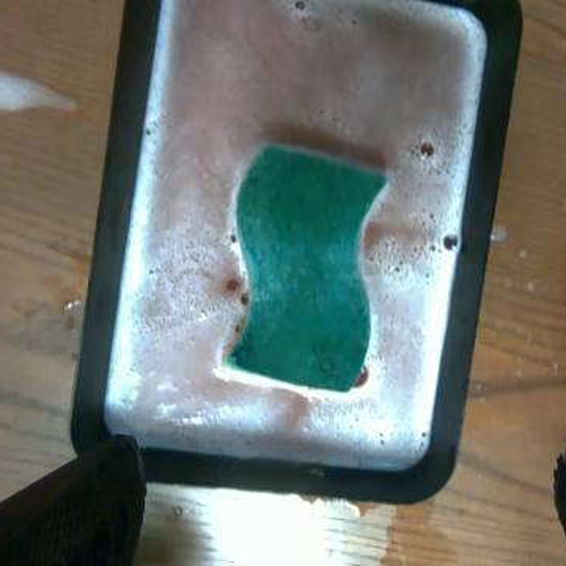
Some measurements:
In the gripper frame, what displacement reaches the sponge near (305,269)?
0.9 in to the left / 1.3 in down / 6.3 in forward
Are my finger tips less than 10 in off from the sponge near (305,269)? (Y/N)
Y
